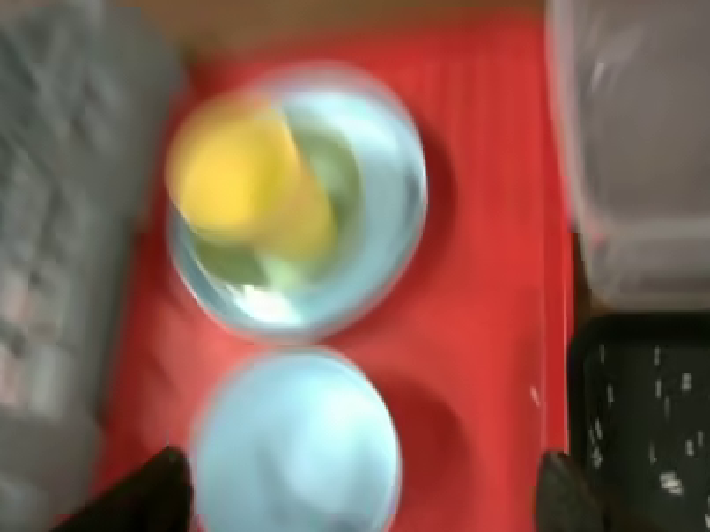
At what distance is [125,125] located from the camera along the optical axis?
420 mm

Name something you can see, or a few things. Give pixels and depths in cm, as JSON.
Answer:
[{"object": "bowl", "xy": [296, 462], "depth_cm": 33.9}]

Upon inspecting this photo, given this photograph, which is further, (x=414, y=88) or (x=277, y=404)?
(x=414, y=88)

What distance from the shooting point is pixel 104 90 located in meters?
0.404

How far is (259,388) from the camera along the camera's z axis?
1.082ft

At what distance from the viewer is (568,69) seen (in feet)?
0.824

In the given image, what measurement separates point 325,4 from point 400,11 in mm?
66

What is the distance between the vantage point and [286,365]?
32.6cm

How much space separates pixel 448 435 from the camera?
318 millimetres

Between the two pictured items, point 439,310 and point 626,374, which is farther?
point 439,310

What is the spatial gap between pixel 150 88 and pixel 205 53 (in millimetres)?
60

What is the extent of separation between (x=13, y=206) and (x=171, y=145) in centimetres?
13.3

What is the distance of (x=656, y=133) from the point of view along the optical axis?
1.075ft

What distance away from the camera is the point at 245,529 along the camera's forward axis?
0.314 m

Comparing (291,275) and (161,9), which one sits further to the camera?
(161,9)

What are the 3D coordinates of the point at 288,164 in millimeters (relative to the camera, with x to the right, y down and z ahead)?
(-35, -53, 298)

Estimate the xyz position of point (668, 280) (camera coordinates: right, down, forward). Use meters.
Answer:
(0.155, 0.007, 0.280)

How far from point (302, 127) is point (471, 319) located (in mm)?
157
